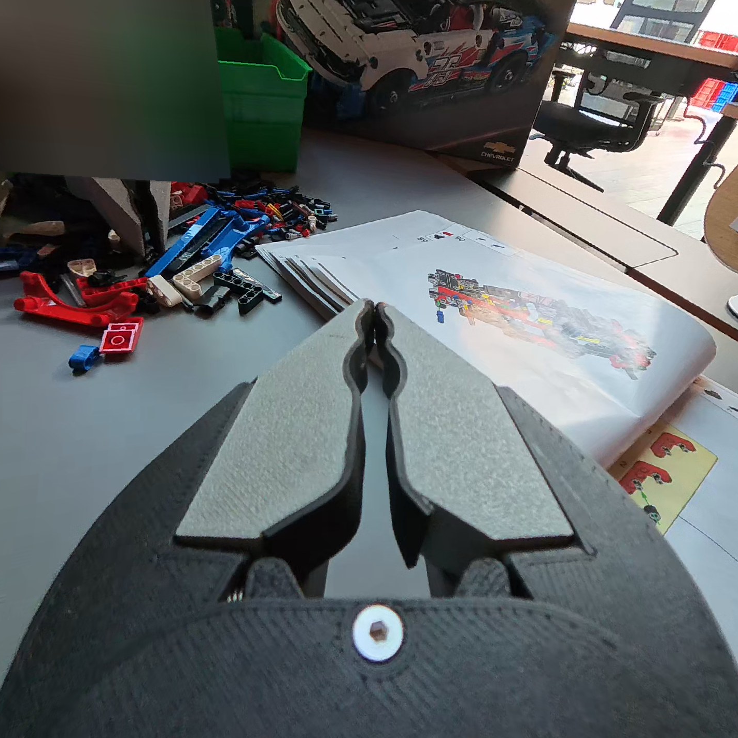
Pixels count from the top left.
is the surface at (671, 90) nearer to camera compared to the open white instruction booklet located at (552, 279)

no

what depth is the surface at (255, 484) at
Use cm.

~7.4 cm

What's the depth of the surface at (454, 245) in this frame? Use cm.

~36.8 cm

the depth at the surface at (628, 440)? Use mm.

~211 mm

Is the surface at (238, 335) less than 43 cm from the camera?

yes

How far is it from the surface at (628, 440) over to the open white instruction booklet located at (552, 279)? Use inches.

~6.1 in

